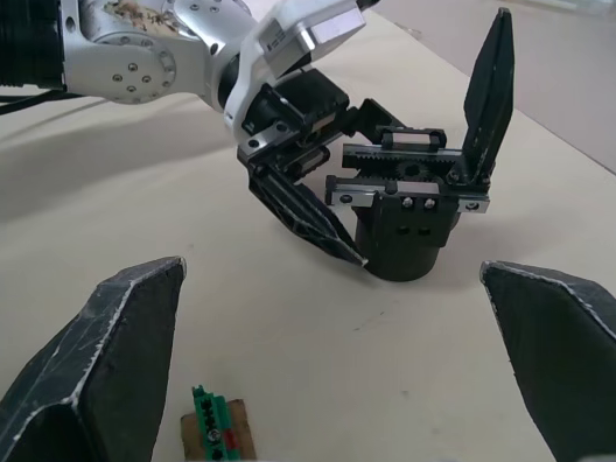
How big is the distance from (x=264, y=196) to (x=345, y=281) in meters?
0.061

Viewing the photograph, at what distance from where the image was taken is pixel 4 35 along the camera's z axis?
9.60 inches

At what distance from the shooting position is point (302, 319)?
0.733 feet

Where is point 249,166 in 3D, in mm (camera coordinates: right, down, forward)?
(-30, -33, 232)

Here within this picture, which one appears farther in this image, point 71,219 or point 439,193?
point 71,219

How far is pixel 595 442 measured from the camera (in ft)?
0.228

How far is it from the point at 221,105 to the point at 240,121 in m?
0.036

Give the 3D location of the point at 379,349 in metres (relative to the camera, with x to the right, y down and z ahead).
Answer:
(0.033, 0.054, 0.213)

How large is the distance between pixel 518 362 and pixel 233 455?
5.06 inches

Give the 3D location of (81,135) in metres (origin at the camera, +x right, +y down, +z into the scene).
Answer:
(-0.166, -0.070, 0.333)

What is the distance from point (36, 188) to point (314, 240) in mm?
190

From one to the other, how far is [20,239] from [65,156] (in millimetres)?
78

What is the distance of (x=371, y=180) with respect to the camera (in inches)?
8.64

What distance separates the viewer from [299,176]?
254 millimetres

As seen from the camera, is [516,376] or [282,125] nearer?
[516,376]

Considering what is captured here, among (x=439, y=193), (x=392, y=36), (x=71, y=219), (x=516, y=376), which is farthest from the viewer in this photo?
(x=392, y=36)

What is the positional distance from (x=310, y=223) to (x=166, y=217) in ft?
0.321

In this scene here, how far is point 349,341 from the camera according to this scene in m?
0.216

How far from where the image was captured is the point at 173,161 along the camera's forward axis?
311 millimetres

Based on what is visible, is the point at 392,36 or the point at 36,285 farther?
the point at 392,36

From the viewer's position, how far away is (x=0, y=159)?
1.026 ft

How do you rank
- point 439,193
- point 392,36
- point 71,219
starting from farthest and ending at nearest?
point 392,36
point 71,219
point 439,193

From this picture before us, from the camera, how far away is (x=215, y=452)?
17.9 cm
